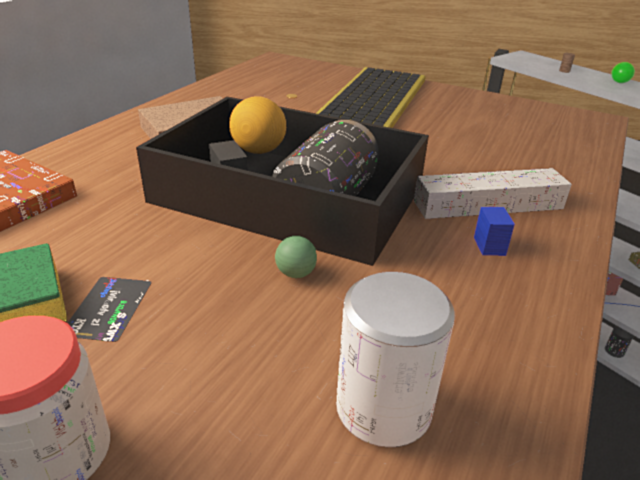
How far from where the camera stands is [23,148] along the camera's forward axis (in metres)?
1.036

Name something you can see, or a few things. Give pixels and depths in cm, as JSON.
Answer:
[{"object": "can", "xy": [392, 357], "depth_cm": 34.0}, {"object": "box", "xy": [490, 192], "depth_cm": 65.7}]

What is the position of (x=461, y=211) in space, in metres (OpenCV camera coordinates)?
(0.175, -0.035, 0.665)

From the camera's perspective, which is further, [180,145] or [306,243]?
[180,145]

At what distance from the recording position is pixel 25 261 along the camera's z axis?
509 millimetres

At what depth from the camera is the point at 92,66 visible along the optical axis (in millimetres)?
1122

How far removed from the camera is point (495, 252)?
59.9cm

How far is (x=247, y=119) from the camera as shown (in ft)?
2.219

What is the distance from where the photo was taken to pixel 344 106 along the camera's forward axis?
3.048ft

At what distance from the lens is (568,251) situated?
24.15 inches

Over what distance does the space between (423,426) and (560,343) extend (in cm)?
17.9

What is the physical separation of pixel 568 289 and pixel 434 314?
0.273 metres

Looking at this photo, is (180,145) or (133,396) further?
(180,145)

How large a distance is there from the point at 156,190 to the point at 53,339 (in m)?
0.343

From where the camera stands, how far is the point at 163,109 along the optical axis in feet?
2.791

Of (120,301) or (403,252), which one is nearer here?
(120,301)

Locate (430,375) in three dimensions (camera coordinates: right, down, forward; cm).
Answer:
(7.3, 9.0, 35.7)

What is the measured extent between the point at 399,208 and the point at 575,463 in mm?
326
